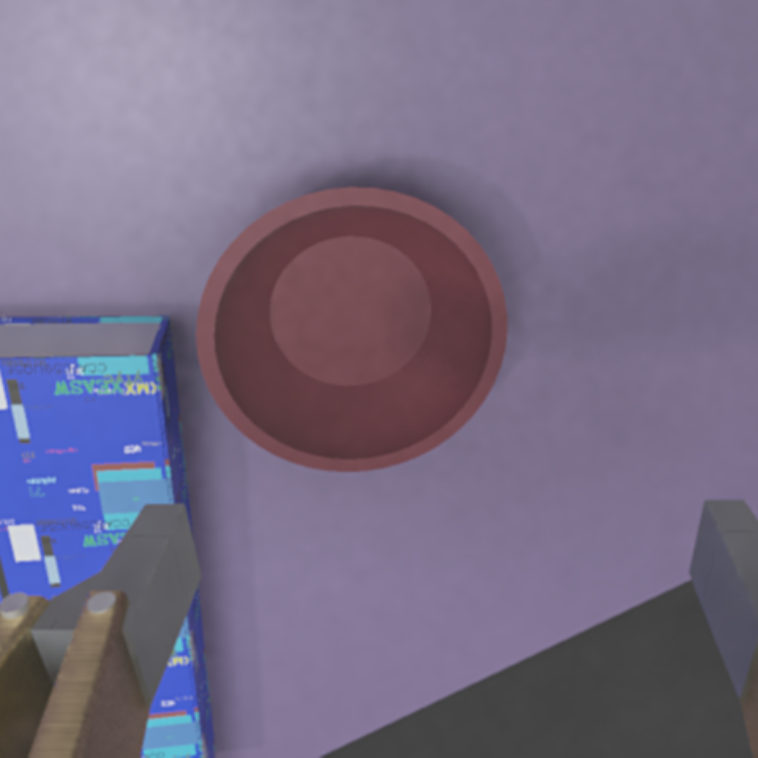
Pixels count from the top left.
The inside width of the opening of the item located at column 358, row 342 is 0.082m.
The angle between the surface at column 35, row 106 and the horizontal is 0 degrees.
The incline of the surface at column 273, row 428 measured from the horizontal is 65 degrees.
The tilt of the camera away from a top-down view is 28 degrees.
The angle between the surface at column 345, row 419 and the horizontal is 52 degrees.
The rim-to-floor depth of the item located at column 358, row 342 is 0.022m.
